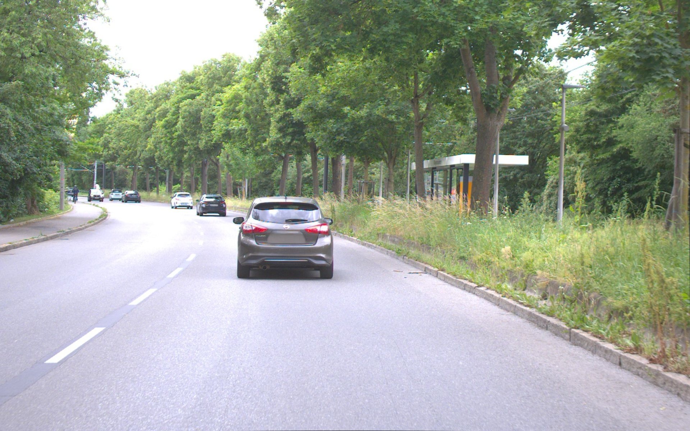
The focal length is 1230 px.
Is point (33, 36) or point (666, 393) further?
point (33, 36)

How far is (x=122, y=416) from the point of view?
8577mm

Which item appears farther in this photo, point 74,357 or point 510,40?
point 510,40

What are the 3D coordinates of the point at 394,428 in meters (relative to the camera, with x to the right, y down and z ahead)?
(0.35, 1.45, 8.26)

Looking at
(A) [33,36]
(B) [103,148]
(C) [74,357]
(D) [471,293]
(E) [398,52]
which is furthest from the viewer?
(B) [103,148]

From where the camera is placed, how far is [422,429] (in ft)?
26.7

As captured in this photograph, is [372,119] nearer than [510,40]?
No

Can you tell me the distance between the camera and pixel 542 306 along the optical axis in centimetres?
1562

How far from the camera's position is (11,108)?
4066 centimetres

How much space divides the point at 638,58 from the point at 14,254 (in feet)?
64.4

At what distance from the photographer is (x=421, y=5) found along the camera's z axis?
86.4 ft

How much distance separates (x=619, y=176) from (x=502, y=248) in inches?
1780

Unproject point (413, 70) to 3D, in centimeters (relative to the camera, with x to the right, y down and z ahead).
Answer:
(188, -375, 3291)

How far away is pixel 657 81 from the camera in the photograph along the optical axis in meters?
13.5

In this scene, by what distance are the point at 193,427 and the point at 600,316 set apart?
689 centimetres

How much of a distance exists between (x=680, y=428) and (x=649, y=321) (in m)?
2.69

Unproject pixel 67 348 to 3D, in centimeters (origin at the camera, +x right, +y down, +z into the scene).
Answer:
(-274, 136, 1224)

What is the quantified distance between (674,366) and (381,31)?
20.1 m

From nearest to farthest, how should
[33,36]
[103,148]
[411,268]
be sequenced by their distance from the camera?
[411,268], [33,36], [103,148]

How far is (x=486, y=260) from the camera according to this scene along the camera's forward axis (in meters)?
20.7

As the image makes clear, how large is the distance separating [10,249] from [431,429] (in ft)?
83.1

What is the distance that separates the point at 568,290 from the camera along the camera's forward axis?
1540cm

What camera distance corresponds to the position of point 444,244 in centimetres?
2834
